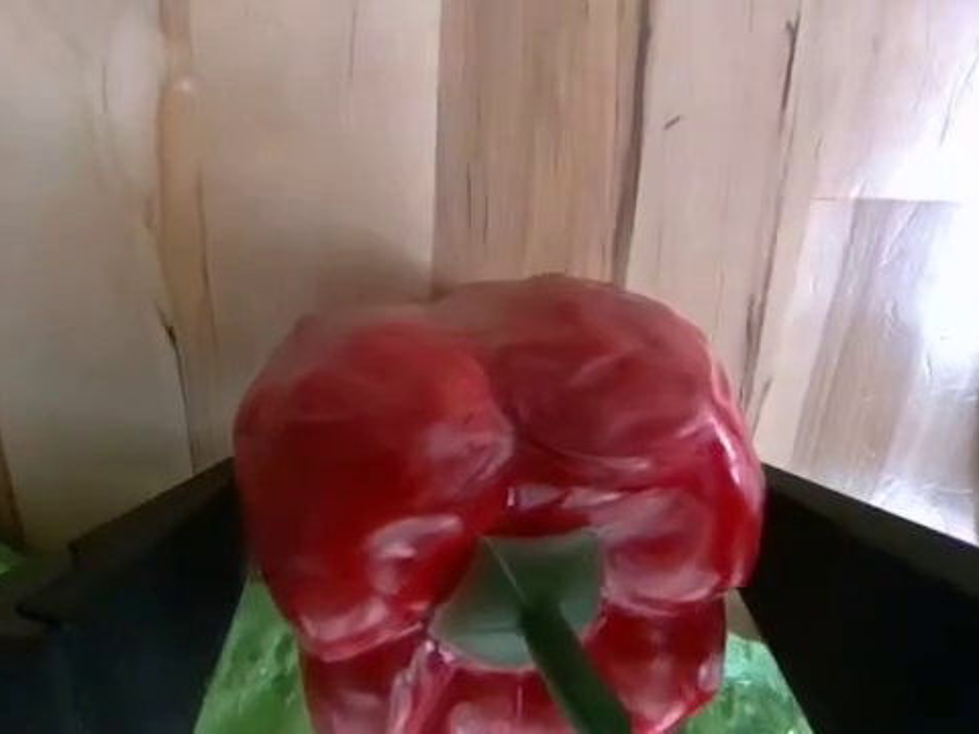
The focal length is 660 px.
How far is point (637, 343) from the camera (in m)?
0.076
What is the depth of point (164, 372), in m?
0.135
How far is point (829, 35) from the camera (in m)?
0.136
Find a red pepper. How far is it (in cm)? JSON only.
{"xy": [492, 429], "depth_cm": 7.1}
